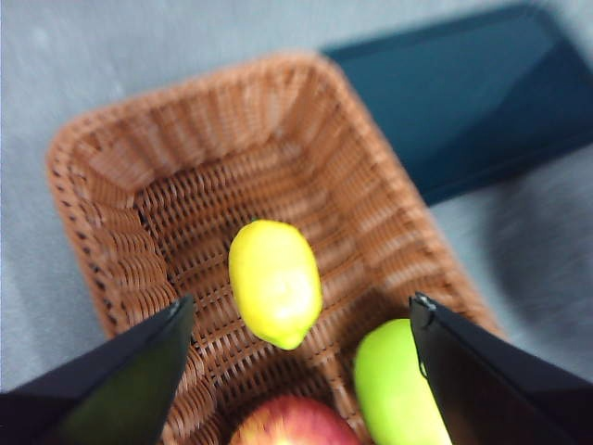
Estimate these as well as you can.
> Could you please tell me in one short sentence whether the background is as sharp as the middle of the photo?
No, the background looks blurrier than the middle of the photo.
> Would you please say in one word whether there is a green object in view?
Yes
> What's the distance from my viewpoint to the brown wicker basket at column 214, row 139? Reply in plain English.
Maybe 30.8 cm.
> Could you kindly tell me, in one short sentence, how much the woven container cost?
I'm sorry, but I can't tell its price from a photo.
